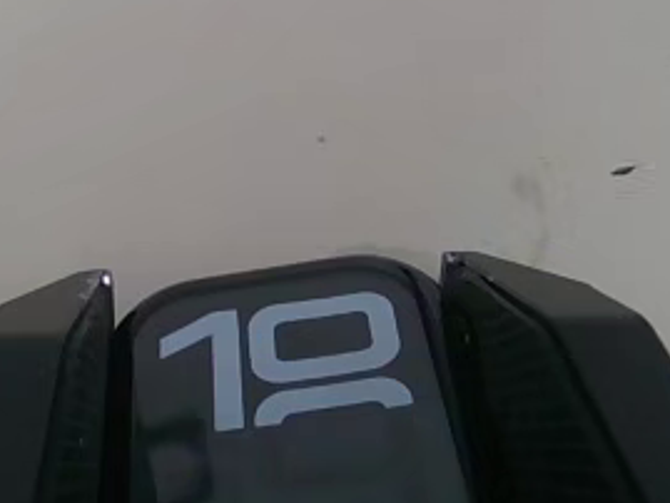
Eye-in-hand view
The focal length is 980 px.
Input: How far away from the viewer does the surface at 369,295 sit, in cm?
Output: It's about 9.9 cm away.
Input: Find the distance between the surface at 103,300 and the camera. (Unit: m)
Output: About 0.096 m from the camera.
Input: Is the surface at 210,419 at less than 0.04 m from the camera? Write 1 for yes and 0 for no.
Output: 0
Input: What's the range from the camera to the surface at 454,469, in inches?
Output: Approximately 3.4 in.
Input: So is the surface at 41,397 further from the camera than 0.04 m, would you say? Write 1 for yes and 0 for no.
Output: 1
